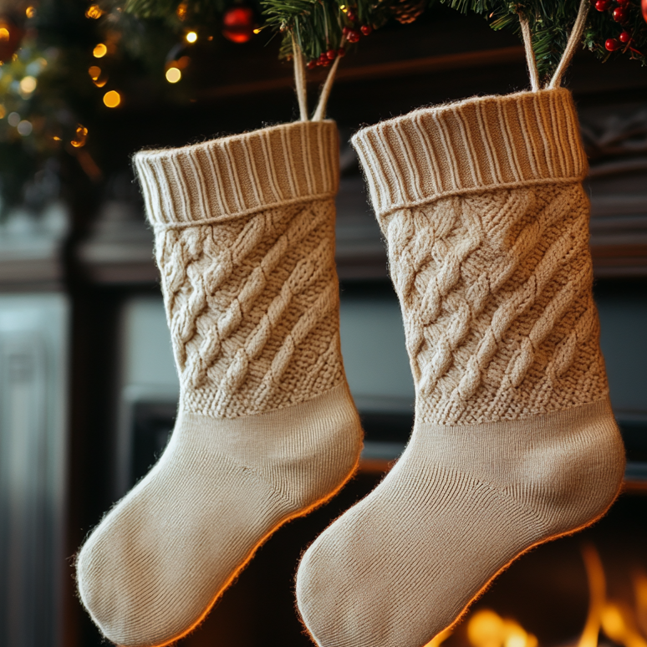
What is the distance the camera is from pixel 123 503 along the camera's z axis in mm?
843

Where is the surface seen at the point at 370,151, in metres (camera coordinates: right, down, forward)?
(0.04, -0.15, 0.75)

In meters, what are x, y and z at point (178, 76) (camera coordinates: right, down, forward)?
(-0.21, -0.35, 1.21)

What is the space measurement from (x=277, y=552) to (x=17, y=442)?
0.50 m

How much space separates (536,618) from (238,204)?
34.8 inches

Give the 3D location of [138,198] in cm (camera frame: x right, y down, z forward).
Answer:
(-30, -20, 136)

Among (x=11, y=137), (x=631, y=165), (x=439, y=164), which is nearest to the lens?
(x=439, y=164)

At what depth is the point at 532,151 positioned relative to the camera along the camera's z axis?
2.29 ft

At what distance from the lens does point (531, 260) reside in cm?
71

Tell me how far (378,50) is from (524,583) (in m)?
0.84

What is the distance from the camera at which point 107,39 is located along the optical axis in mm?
1284

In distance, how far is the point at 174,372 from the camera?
4.68ft

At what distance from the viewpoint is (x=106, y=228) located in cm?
140

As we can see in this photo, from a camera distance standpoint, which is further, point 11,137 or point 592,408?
point 11,137

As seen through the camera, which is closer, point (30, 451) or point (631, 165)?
point (631, 165)

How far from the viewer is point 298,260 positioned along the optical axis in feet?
2.62

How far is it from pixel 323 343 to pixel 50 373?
82cm

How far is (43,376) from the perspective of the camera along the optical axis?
1.48m

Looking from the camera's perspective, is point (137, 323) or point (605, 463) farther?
point (137, 323)

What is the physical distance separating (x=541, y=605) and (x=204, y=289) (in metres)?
0.84

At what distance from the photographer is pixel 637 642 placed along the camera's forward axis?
47.4 inches

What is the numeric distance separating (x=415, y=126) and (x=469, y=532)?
0.36m

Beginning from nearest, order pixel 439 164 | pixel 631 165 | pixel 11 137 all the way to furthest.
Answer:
pixel 439 164, pixel 631 165, pixel 11 137
